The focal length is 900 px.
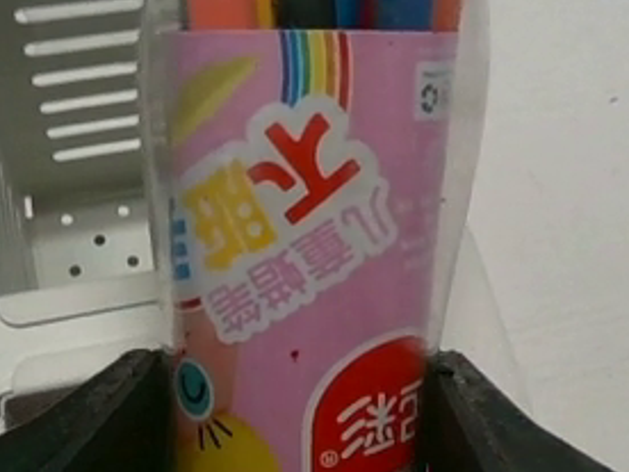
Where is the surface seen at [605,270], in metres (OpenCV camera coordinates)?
(0.105, 0.012, 0.320)

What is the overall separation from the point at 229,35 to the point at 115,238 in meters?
0.191

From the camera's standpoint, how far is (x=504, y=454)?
0.095 metres

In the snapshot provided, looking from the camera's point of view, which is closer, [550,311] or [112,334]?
[112,334]

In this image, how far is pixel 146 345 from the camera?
0.154 metres

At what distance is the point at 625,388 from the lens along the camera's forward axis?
0.302m

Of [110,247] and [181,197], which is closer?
[181,197]

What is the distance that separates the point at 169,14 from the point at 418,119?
3.5 centimetres

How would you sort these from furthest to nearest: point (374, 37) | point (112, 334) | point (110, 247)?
point (110, 247) → point (112, 334) → point (374, 37)

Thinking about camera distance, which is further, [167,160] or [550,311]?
[550,311]

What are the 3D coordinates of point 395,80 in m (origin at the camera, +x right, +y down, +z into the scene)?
(0.010, -0.019, 0.111)

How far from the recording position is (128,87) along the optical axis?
9.16 inches

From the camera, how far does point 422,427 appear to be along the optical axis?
135 mm

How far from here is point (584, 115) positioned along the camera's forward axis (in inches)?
13.68

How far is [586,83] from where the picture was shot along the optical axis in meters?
0.354

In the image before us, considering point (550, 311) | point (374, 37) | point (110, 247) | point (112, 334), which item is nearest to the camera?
point (374, 37)

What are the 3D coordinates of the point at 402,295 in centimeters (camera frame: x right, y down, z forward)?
(1.2, 0.8, 12.0)

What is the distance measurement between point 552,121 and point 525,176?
0.093ft

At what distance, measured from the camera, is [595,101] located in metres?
0.351

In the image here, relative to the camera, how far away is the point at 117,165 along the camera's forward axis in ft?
0.884

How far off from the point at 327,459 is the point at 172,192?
4.1 centimetres

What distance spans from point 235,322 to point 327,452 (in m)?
0.021

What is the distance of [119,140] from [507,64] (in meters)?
0.169
